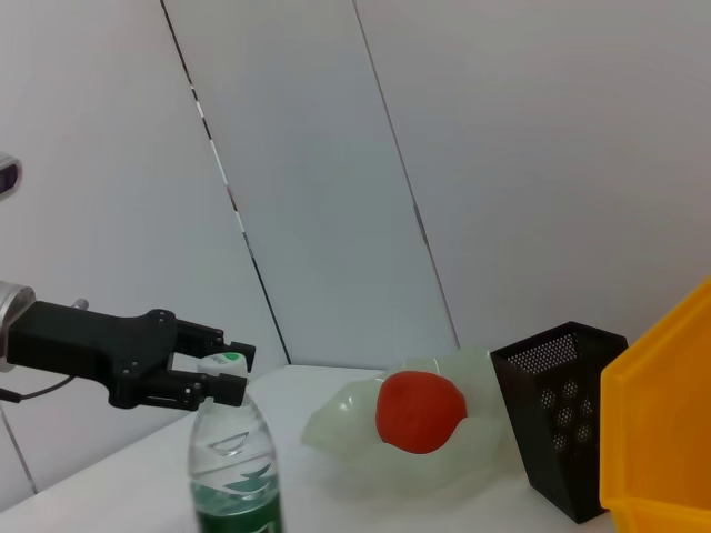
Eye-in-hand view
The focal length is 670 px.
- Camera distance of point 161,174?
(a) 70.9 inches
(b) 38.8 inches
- b
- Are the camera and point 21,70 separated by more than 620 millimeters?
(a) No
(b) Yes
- b
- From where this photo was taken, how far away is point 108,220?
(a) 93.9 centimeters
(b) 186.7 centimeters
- a
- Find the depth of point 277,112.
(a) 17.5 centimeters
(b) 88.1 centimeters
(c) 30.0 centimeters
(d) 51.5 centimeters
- b
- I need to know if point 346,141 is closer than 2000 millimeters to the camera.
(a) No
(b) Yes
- b
